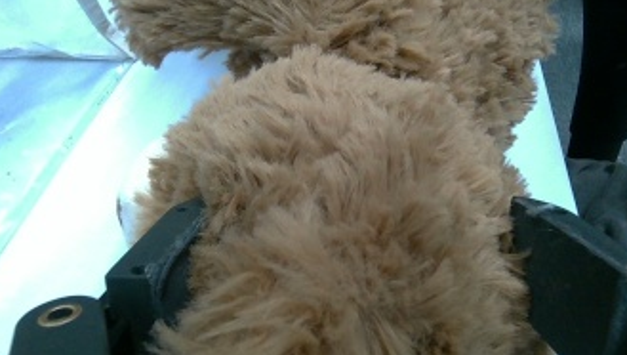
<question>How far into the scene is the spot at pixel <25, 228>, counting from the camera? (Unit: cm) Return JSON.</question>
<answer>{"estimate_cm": 23.4}</answer>
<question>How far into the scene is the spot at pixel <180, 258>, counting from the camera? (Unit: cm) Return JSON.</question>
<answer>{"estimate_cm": 7.5}</answer>
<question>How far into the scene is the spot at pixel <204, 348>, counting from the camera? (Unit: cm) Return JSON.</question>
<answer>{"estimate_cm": 6.6}</answer>
